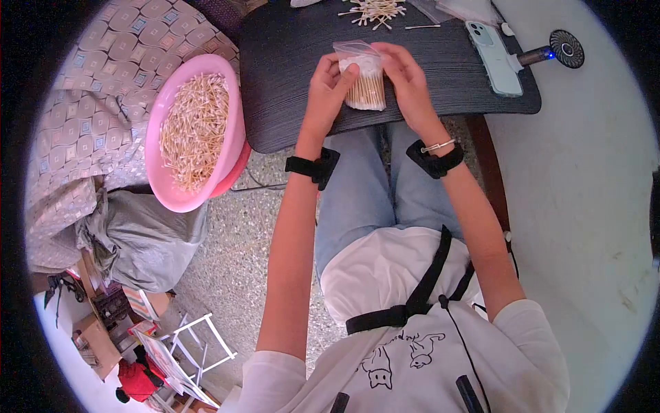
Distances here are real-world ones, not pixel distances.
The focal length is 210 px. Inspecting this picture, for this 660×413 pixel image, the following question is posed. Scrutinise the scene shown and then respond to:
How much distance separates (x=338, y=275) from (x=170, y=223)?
905 mm

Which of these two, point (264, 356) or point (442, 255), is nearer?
point (264, 356)

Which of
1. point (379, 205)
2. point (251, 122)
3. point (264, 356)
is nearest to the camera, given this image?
point (264, 356)

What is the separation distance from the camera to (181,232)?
783 mm

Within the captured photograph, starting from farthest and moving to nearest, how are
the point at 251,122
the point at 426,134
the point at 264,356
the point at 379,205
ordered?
the point at 379,205
the point at 251,122
the point at 426,134
the point at 264,356

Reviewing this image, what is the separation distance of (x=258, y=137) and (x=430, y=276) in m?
0.379

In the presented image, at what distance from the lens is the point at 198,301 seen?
1.130 meters

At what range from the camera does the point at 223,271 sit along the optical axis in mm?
1018

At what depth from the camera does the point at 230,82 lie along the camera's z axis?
268mm

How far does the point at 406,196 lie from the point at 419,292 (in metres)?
0.201

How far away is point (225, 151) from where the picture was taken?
0.292 metres

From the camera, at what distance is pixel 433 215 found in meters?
0.385

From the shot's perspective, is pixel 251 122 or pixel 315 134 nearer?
pixel 315 134

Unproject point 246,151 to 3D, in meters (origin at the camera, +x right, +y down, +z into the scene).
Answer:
(-0.217, -0.146, 0.406)

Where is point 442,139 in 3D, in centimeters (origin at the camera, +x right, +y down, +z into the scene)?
(13.0, -10.7, 24.8)

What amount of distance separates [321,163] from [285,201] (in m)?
0.080

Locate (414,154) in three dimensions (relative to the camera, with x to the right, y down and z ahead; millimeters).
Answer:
(114, -106, 325)

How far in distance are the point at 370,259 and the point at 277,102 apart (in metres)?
0.328

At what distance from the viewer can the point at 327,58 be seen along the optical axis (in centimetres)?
22.7

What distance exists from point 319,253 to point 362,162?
0.216 m

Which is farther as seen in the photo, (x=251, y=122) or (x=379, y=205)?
(x=379, y=205)

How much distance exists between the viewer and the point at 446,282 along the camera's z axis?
12.90 inches

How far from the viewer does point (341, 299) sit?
0.384 meters
